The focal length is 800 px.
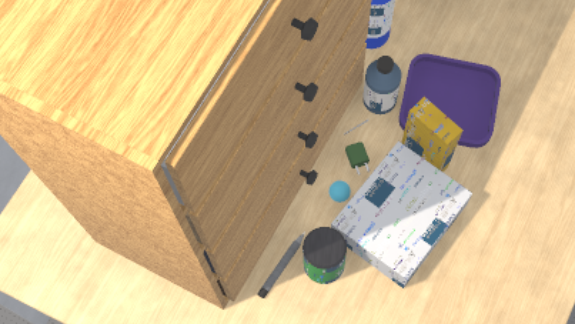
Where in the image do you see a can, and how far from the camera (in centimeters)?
[324,254], 132.9 centimeters

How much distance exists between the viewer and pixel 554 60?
1.581 meters

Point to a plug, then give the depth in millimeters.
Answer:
[357,156], 1487 millimeters

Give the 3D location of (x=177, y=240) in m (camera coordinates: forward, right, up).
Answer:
(1.064, -0.144, -0.103)

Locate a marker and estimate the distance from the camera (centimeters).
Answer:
(280, 267), 142.1 centimeters

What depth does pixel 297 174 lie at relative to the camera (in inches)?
55.15

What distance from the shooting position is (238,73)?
88.4 cm

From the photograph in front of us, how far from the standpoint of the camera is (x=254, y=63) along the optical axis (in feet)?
3.009

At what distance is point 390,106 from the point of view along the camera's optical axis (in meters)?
1.525

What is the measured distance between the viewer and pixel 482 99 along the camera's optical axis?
5.084 feet

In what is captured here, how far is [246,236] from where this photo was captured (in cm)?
125.8

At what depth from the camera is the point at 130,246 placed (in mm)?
1307

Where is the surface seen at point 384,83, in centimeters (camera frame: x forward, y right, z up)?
(145.0, 17.5, 14.1)
